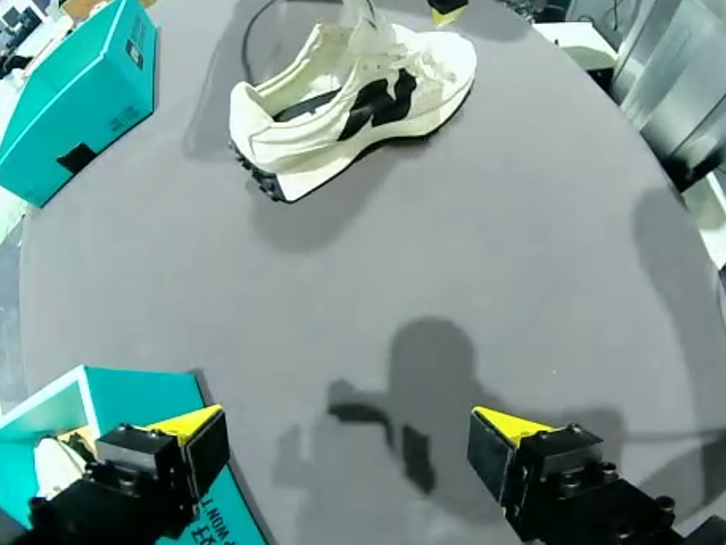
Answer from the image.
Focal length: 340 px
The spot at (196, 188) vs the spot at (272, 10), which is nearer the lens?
the spot at (196, 188)
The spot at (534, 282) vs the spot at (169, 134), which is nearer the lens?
the spot at (534, 282)
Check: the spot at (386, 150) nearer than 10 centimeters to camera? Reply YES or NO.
NO
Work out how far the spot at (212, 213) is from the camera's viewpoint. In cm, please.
33.4 centimeters
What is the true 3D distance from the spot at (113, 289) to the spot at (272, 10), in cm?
52.8 centimeters
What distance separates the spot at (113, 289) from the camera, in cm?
32.4 centimeters
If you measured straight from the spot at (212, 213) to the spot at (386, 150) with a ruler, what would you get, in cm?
19.7 centimeters
